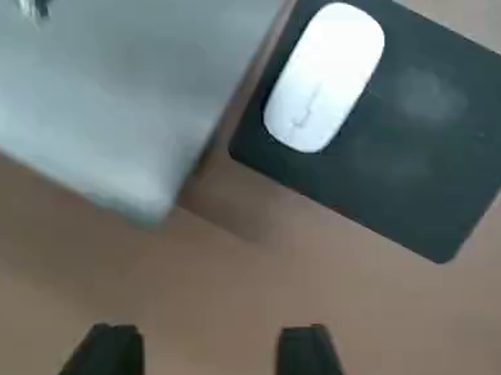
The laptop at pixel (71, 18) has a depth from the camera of 34 cm.
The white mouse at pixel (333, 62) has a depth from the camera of 36 cm.
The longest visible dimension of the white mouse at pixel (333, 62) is 11 cm.
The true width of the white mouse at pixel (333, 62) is 6 cm.
